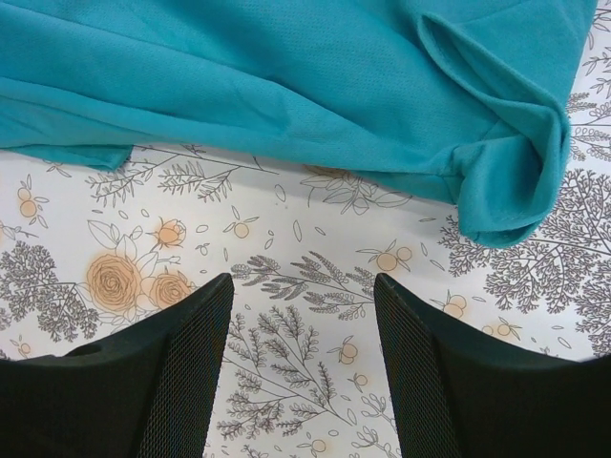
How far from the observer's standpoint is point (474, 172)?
17.1 centimetres

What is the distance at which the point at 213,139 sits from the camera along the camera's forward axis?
19.6 cm

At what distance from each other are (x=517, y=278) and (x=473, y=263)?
26mm

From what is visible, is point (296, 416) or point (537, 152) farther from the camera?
point (296, 416)

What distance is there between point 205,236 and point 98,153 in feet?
0.272

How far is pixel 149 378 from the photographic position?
72mm

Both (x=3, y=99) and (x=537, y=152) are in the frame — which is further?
(x=3, y=99)

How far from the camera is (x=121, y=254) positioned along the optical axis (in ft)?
0.805

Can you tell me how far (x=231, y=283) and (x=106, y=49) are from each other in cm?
13.9

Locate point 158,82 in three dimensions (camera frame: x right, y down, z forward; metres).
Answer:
(-0.075, -0.076, 0.189)

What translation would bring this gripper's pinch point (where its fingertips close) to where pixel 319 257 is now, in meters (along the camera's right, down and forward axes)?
(0.009, -0.005, 0.075)

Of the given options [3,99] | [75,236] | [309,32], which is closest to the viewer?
[309,32]

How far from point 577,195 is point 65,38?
0.277 metres

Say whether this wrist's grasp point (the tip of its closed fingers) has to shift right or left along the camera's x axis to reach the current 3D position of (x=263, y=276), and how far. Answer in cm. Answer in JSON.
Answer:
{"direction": "left", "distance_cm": 2.4}

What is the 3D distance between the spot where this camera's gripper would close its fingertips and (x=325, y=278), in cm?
7.8

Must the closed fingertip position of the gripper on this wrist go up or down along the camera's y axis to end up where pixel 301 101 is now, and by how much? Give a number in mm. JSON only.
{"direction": "up", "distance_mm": 82}

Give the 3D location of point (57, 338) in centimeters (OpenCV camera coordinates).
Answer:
(-17.5, 7.4, 26.2)

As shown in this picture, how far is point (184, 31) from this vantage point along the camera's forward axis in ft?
0.628

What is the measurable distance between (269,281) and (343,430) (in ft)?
0.350

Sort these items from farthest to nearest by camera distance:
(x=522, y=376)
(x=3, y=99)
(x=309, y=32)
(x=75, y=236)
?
1. (x=75, y=236)
2. (x=3, y=99)
3. (x=309, y=32)
4. (x=522, y=376)

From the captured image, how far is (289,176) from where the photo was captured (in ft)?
0.725

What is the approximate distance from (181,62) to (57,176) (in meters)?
0.129

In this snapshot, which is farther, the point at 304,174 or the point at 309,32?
the point at 304,174

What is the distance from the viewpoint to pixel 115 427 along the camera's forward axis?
2.45 inches

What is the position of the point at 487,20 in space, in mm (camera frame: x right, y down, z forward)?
(88, -103, 179)

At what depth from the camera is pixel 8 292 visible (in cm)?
26.4

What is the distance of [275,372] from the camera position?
239mm
